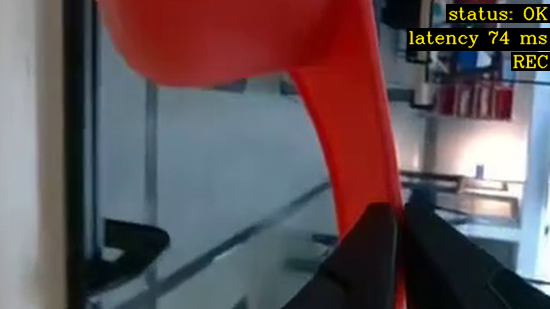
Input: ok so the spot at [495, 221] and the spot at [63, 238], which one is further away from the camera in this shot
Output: The spot at [495, 221]
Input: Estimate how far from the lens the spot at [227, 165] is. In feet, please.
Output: 8.3ft
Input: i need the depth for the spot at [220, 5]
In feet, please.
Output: 0.3ft
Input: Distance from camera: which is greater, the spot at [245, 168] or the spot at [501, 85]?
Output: The spot at [501, 85]
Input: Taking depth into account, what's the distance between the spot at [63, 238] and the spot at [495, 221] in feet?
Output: 14.4ft
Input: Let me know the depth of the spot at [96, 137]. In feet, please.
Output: 1.4ft
